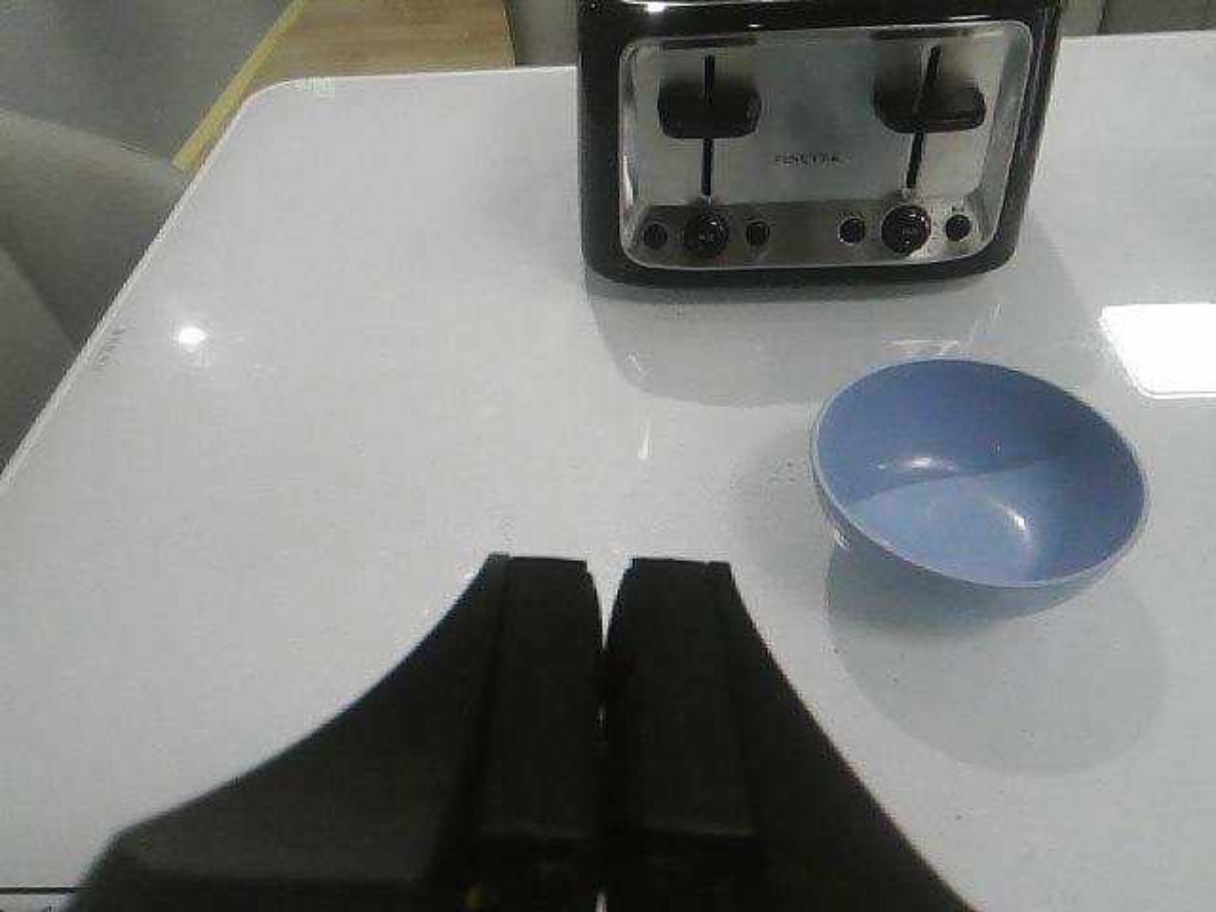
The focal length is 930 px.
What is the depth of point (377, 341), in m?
0.575
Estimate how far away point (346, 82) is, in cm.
85.3
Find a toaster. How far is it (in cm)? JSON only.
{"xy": [770, 141], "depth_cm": 51.8}
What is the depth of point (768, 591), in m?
0.423
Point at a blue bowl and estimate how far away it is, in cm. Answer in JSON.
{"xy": [973, 483], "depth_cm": 45.0}
